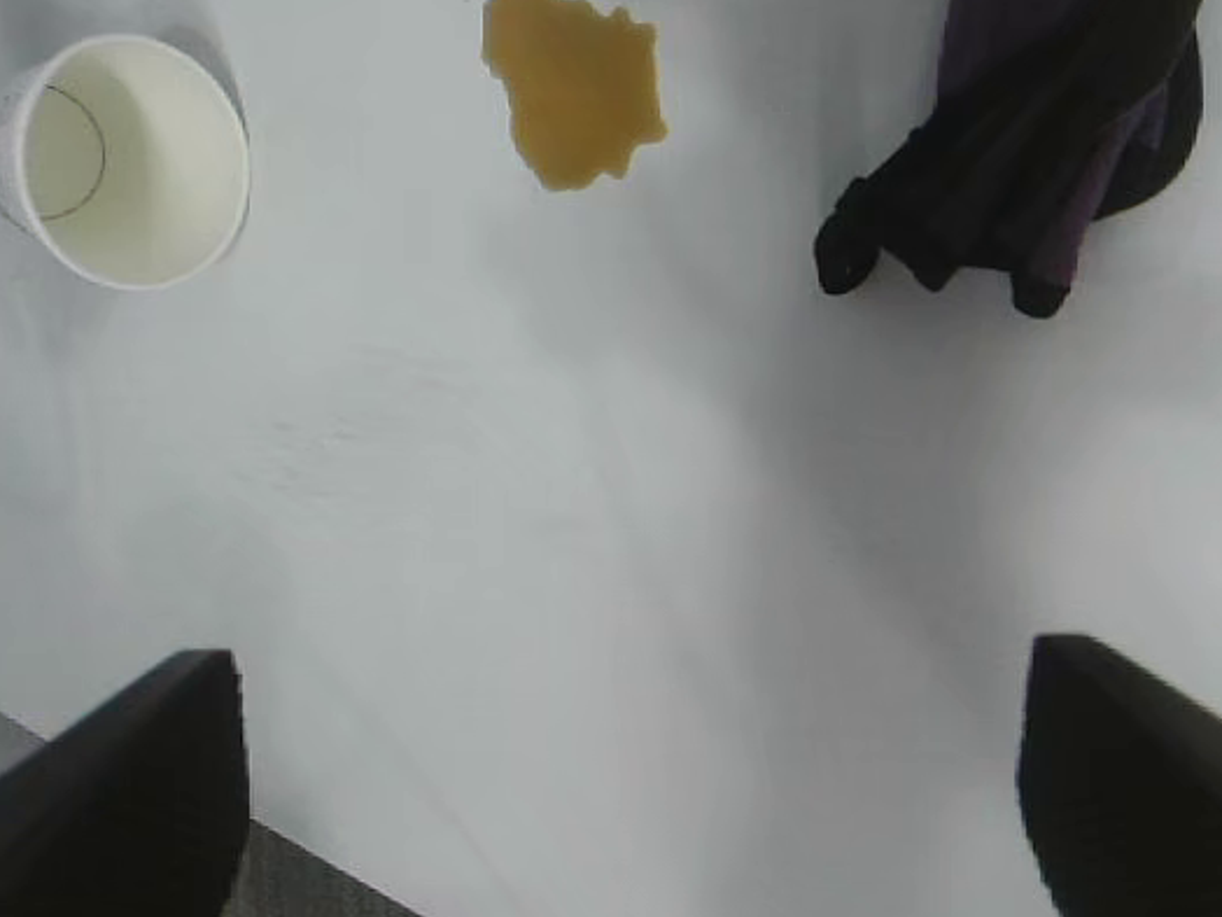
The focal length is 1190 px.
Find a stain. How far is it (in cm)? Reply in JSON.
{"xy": [577, 82], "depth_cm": 34.5}
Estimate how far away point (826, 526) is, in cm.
31.7
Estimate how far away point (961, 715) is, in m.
0.30
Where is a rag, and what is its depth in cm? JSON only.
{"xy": [1048, 101], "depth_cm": 24.0}
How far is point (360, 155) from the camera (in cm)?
40.3
